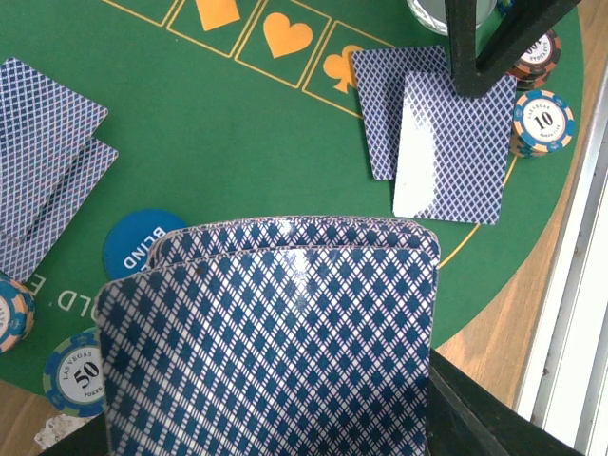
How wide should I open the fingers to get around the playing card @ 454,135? 6.3 cm
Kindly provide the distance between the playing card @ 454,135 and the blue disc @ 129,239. 19.4 cm
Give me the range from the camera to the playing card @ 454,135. 21.8 cm
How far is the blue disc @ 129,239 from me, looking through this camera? 20.1 cm
